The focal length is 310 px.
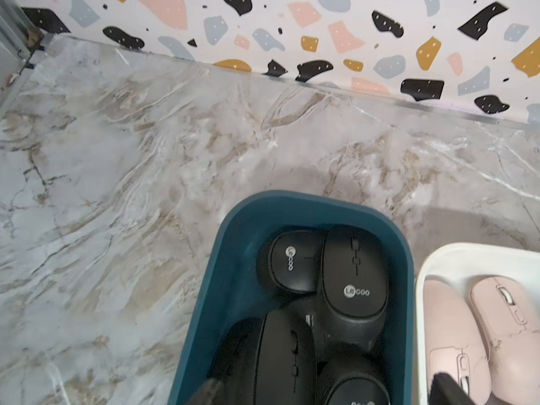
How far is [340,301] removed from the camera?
232mm

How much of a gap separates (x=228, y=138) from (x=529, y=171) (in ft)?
1.234

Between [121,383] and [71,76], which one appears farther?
[71,76]

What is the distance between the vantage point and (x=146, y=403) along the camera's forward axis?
0.893ft

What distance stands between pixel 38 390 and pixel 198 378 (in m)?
0.141

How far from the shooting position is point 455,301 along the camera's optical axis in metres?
0.254

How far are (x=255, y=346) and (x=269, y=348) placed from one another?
10 mm

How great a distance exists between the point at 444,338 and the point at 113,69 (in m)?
0.468

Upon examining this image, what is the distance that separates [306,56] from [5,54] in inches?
15.16

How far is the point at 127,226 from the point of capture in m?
0.340

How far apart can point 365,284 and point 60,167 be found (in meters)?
0.339

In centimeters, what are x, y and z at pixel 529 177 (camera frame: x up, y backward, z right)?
(3.0, -33.9, 32.6)

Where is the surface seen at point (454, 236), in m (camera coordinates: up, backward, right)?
(-0.036, -0.313, 0.207)

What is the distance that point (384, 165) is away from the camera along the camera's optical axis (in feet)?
1.165

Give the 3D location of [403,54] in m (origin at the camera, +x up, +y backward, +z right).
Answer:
(0.171, -0.369, 0.167)

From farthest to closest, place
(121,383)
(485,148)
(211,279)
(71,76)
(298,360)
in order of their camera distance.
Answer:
(71,76) > (485,148) > (121,383) > (211,279) > (298,360)

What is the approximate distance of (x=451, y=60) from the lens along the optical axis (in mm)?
357

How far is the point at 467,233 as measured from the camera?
314 millimetres

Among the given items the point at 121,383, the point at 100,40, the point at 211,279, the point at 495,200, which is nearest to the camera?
the point at 211,279

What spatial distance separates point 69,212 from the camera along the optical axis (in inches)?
13.80

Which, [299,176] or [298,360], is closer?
[298,360]

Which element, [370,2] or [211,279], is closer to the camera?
[211,279]

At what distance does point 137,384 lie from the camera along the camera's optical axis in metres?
0.279
